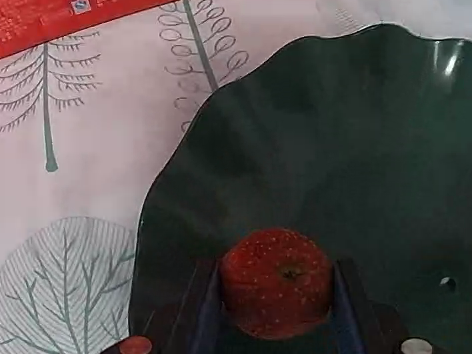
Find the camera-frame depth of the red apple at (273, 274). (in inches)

4.2in.

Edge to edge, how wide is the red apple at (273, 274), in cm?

3.0cm.

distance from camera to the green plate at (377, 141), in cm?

17.9cm.

